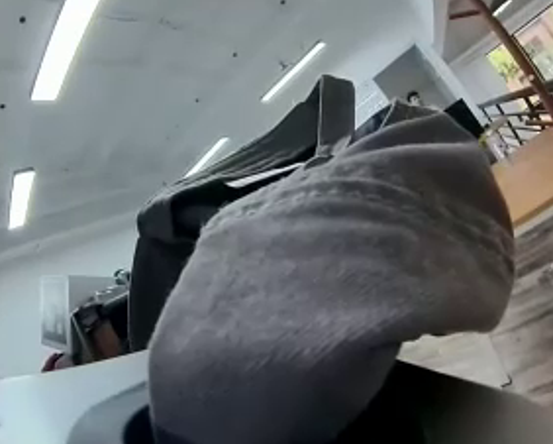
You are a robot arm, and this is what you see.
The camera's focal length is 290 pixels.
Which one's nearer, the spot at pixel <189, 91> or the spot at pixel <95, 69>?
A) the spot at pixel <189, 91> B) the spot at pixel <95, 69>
B
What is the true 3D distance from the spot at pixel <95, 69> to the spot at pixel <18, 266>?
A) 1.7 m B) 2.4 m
B
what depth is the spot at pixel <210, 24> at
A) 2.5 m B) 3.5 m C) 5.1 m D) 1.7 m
A
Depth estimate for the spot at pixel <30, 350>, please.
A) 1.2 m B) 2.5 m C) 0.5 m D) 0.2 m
B
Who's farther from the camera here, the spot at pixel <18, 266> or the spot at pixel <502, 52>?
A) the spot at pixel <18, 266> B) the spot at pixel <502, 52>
B
